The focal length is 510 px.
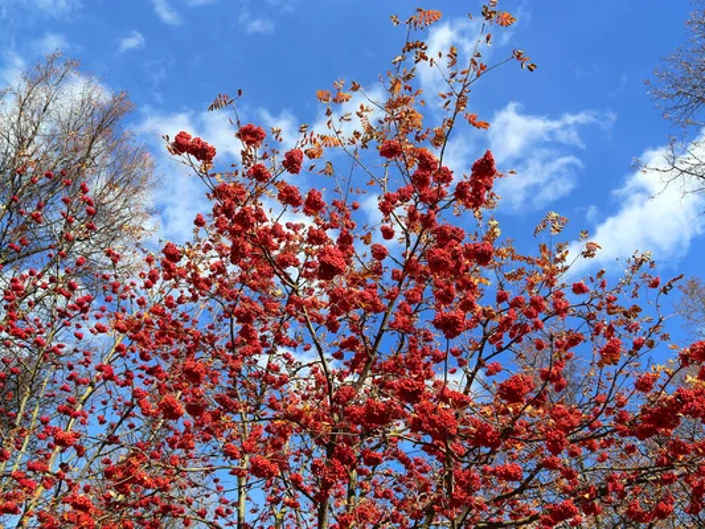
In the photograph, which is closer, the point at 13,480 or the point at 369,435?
the point at 369,435

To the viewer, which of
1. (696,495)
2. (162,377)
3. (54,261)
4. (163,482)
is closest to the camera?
(696,495)

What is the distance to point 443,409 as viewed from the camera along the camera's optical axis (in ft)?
12.9

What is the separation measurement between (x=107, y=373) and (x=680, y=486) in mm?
6748

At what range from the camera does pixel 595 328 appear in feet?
17.5

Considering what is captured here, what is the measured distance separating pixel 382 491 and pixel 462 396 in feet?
8.36

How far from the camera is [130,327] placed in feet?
19.1

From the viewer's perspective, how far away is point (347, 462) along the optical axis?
437 centimetres

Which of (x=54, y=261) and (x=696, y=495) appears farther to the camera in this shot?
(x=54, y=261)

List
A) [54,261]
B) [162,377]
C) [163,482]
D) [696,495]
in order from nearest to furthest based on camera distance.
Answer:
1. [696,495]
2. [163,482]
3. [162,377]
4. [54,261]

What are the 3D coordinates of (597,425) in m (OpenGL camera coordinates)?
(2.24, -1.48, -4.73)

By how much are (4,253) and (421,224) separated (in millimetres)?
7300

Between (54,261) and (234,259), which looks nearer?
(234,259)

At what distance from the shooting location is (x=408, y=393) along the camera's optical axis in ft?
13.2

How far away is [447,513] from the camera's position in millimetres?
4414

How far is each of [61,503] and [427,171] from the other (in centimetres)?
508

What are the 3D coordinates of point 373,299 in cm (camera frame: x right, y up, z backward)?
(20, -34, -488)

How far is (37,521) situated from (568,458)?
5993mm

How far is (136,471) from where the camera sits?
160 inches

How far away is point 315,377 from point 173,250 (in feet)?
7.56

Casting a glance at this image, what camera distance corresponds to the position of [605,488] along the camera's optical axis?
420cm

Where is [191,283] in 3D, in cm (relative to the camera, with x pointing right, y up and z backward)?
(-176, -21, -550)

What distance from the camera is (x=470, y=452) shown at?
460cm
